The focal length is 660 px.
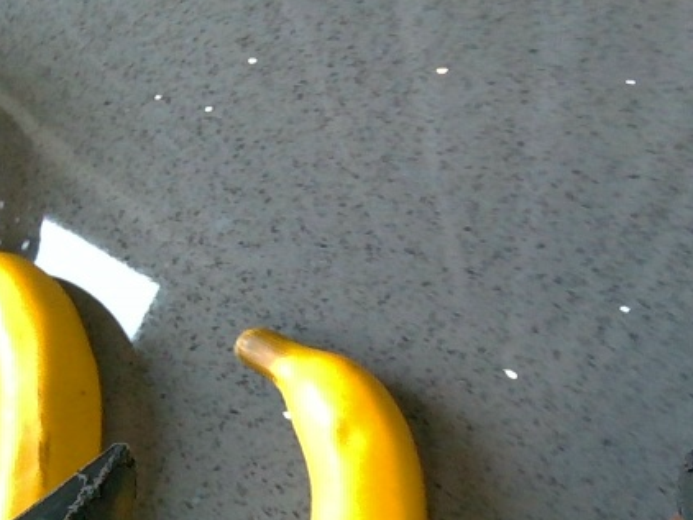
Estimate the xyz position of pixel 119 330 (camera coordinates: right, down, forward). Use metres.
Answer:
(-0.103, 0.032, 0.295)

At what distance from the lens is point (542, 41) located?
295mm

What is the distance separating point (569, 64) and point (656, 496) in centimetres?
18.0

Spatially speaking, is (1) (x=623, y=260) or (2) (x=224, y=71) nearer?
(1) (x=623, y=260)

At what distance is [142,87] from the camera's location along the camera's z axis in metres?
0.339

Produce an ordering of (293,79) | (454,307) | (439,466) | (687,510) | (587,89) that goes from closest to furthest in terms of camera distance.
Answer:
(687,510) → (439,466) → (454,307) → (587,89) → (293,79)

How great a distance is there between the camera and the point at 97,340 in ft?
0.971

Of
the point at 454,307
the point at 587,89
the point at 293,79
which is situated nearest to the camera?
the point at 454,307

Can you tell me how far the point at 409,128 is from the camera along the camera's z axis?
29.4 cm

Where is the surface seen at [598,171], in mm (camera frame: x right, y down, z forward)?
(102, -36, 267)

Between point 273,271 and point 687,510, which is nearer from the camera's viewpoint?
point 687,510

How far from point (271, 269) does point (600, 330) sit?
137mm

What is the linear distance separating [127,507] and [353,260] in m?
0.192

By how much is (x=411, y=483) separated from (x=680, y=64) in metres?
0.204

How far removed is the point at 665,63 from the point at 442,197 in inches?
4.25

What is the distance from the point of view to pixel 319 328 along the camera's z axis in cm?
27.2

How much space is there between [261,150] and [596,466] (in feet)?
0.646

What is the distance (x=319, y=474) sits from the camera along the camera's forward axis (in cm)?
21.8

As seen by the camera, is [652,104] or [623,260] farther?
[652,104]

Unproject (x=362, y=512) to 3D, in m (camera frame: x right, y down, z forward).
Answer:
(0.005, 0.082, 0.205)

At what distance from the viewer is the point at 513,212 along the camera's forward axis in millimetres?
270

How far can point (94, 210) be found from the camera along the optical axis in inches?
12.64

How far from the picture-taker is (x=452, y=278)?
26.6 centimetres
